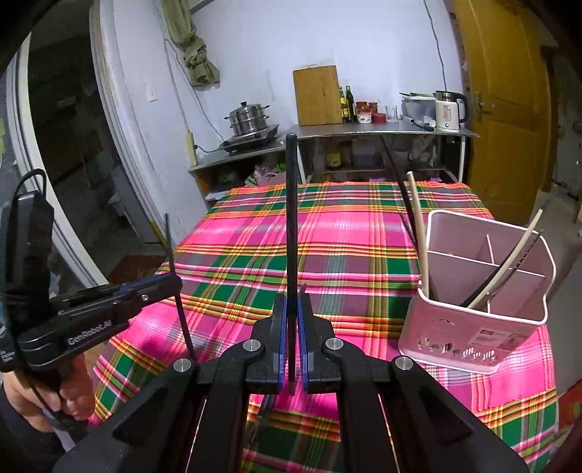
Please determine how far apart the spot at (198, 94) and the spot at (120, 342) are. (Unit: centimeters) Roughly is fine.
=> About 184 cm, straight-line.
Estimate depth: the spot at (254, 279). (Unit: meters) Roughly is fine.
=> Approximately 0.37 m.
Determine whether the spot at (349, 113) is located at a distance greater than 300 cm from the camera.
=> no
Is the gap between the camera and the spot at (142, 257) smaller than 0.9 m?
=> no
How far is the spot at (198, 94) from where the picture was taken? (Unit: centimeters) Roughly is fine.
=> 141 cm.
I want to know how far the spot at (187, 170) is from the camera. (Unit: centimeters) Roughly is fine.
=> Roughly 133 cm from the viewpoint.
